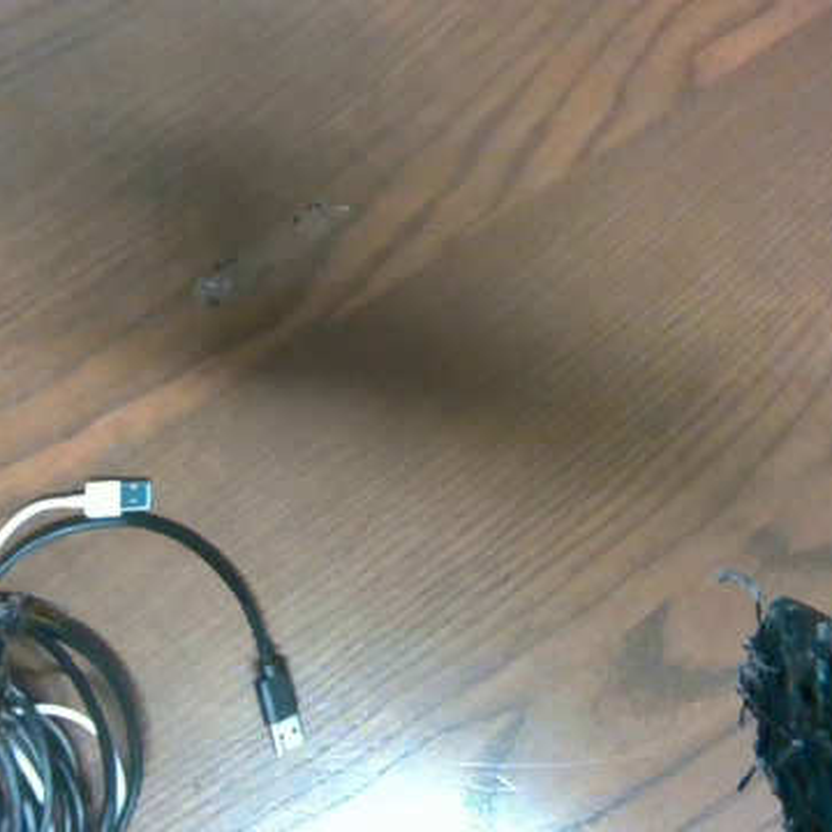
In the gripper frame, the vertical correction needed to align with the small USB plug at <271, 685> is 15.5 centimetres down.
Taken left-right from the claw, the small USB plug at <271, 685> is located 3.7 centimetres left.
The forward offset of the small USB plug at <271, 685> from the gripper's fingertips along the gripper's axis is 15.8 centimetres.
